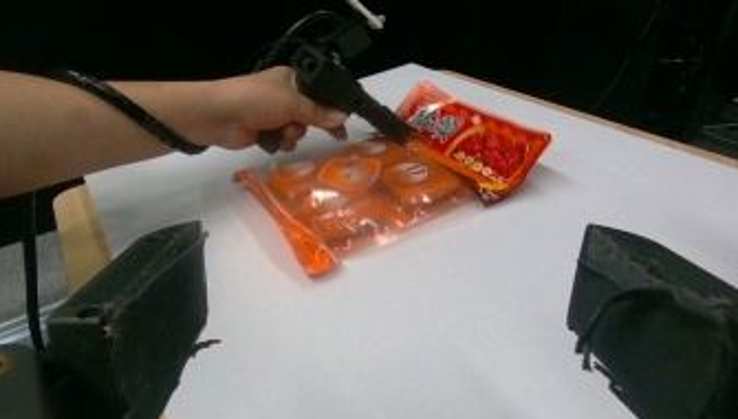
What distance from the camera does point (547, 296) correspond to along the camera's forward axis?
32.5 centimetres

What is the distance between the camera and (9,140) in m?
0.322

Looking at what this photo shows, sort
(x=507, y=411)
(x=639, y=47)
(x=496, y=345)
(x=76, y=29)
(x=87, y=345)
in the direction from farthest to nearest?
1. (x=639, y=47)
2. (x=76, y=29)
3. (x=496, y=345)
4. (x=507, y=411)
5. (x=87, y=345)

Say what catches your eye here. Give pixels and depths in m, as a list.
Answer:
- bag [393,181]: 0.433 m

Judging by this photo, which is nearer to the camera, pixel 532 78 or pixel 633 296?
pixel 633 296

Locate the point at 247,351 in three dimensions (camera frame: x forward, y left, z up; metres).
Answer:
(0.300, 0.078, -0.091)

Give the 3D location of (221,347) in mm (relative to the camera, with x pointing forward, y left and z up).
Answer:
(305, 97, -90)

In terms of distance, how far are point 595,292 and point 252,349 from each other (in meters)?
0.253

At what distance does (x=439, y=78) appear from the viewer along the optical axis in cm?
69.9

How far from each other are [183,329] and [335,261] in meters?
0.286

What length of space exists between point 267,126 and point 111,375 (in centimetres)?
40.0

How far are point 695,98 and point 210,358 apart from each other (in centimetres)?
175.4

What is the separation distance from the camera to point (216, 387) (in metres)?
0.279

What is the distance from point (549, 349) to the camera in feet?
0.946

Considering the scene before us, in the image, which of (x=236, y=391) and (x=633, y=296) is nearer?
(x=633, y=296)

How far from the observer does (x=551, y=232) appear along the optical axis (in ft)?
1.255

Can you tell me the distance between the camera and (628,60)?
1.491 meters

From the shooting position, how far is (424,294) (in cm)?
33.4
